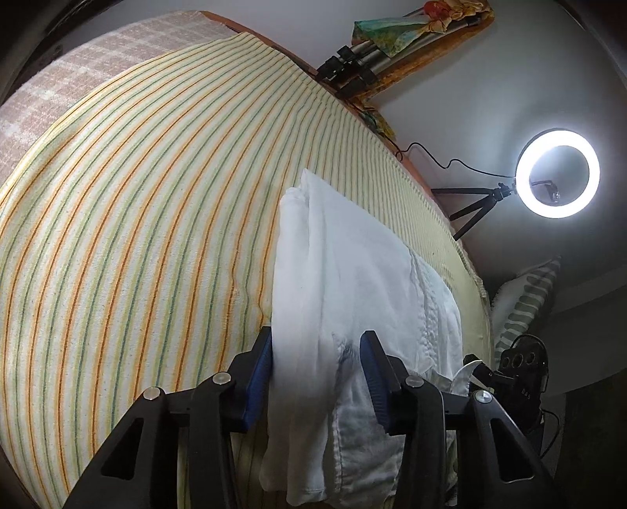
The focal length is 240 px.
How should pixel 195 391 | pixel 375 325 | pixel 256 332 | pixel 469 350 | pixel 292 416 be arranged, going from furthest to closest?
pixel 469 350 → pixel 375 325 → pixel 256 332 → pixel 292 416 → pixel 195 391

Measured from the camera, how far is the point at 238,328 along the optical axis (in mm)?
110

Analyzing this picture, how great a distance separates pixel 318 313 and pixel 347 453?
0.072 metres

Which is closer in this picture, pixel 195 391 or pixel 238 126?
pixel 195 391

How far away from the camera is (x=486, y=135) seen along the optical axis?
0.356 meters

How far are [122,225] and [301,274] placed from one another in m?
0.093

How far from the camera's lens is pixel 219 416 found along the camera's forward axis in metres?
0.056

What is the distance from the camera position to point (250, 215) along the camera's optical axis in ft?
0.445

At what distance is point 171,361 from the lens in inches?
3.27

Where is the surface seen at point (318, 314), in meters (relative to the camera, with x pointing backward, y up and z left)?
(-0.113, -0.021, 0.000)

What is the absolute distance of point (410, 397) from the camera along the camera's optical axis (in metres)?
0.066

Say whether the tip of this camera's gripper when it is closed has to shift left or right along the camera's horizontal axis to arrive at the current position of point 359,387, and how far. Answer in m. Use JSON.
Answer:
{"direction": "right", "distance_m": 0.022}

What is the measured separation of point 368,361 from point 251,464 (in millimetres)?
78

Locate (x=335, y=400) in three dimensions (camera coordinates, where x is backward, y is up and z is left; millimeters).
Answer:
(-99, -60, -8)

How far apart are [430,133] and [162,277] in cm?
51.9

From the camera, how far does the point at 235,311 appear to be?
0.111 m

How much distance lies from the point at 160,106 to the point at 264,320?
0.514 feet

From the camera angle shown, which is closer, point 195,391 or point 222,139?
point 195,391

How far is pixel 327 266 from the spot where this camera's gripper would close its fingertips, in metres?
0.037

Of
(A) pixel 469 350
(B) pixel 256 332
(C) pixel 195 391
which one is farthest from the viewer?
(A) pixel 469 350

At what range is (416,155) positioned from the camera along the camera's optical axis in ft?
1.493

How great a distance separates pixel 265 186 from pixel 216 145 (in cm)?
4.5

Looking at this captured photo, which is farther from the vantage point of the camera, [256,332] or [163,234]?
[256,332]

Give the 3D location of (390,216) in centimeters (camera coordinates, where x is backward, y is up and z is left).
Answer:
(-26.6, 6.2, -8.5)

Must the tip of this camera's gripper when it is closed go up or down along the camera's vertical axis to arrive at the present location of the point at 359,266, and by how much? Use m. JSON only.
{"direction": "up", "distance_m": 0.037}

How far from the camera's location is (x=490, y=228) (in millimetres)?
606

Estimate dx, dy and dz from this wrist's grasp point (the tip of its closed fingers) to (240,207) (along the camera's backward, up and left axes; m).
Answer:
(-0.001, 0.071, 0.044)
